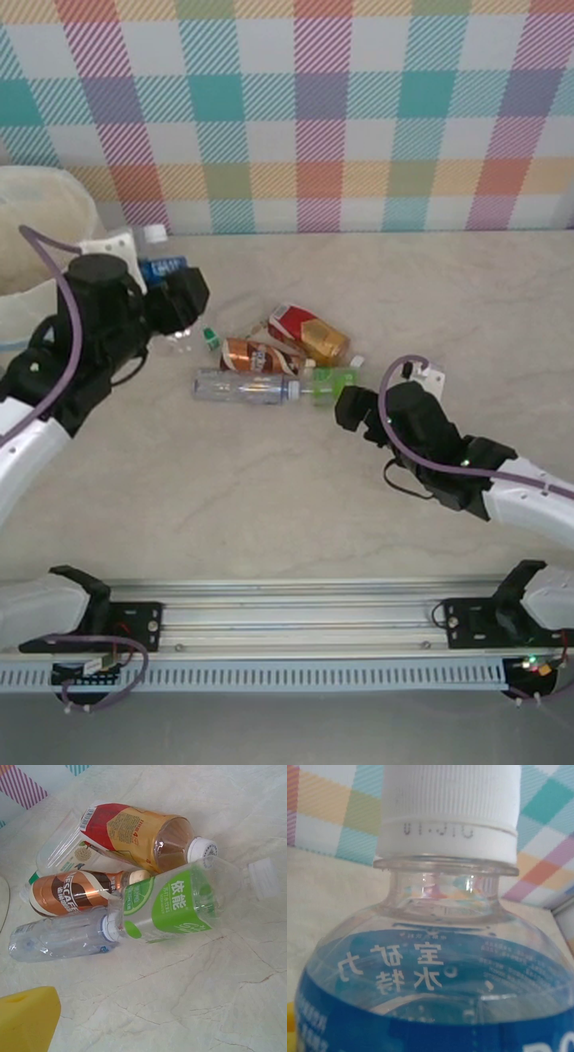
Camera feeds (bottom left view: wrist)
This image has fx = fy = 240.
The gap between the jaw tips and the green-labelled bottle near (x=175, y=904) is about 113mm.
